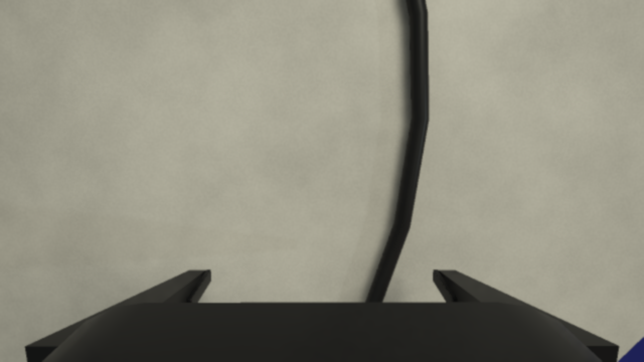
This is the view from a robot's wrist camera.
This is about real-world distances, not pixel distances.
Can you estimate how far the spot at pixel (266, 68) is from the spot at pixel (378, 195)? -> about 6.7 centimeters
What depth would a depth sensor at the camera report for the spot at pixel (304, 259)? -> about 17.0 centimeters
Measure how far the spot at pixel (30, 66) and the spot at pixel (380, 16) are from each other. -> about 13.5 centimeters
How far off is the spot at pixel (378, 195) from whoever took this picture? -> about 16.5 centimeters
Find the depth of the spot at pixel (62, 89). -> about 15.5 centimeters
